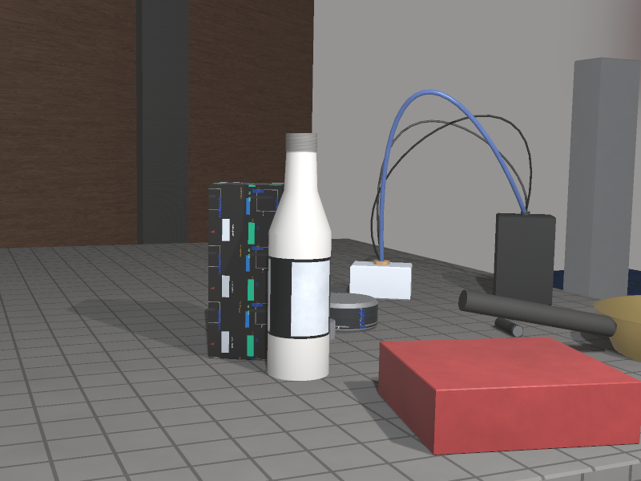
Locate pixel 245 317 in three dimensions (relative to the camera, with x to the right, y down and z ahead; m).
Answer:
(-0.077, 0.079, 0.855)

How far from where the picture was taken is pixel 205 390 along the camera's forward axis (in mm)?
748

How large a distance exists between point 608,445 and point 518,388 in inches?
3.44

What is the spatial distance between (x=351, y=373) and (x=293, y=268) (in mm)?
124

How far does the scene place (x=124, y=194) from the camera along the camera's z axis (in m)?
4.039

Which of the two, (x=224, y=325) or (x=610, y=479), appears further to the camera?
(x=224, y=325)

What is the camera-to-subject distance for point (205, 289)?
4.227 feet

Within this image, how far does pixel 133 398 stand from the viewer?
0.720 m

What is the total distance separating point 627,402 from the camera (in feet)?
2.044

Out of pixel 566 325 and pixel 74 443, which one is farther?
pixel 566 325

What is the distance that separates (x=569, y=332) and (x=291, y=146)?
0.456 m

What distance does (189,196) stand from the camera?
4545mm

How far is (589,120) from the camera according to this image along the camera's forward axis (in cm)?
333.6

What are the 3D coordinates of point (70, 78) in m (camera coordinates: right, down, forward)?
(-1.093, -0.705, 3.651)

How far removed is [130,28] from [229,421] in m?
3.629

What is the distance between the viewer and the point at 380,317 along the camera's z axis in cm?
109.5
